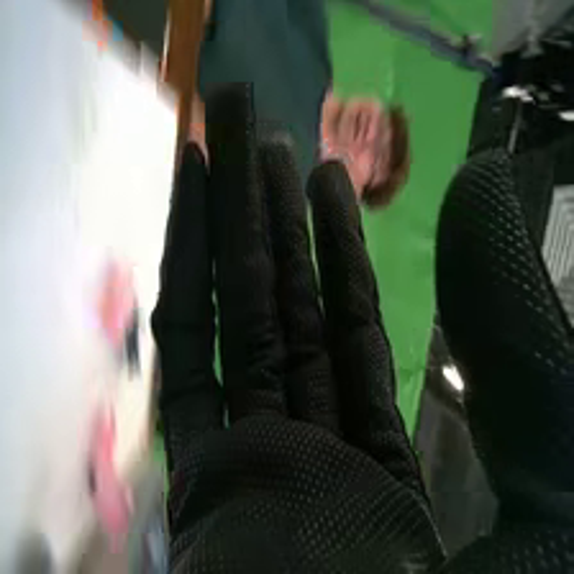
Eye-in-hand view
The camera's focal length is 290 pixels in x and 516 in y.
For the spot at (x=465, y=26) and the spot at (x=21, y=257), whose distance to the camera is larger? The spot at (x=465, y=26) is the more distant one.
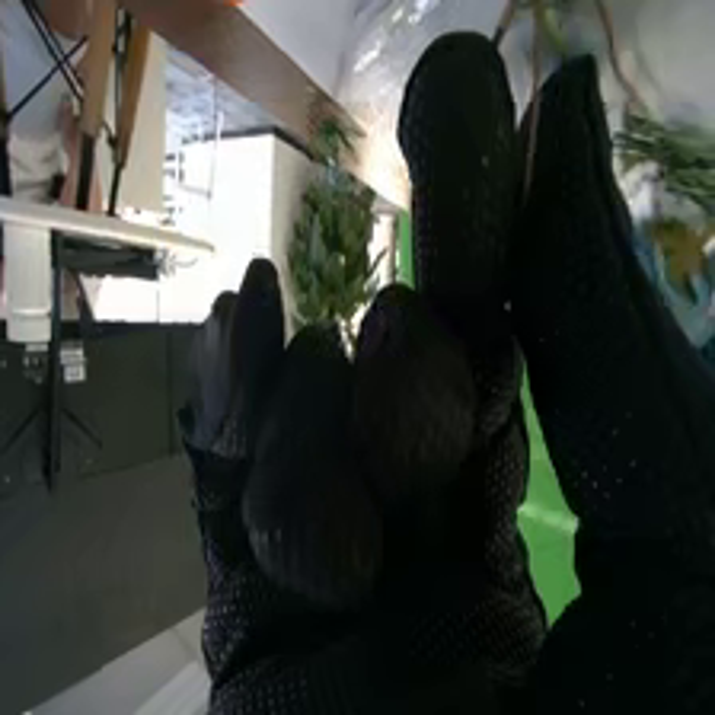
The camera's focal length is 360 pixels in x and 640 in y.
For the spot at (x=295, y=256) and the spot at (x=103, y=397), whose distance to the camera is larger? The spot at (x=295, y=256) is the more distant one.
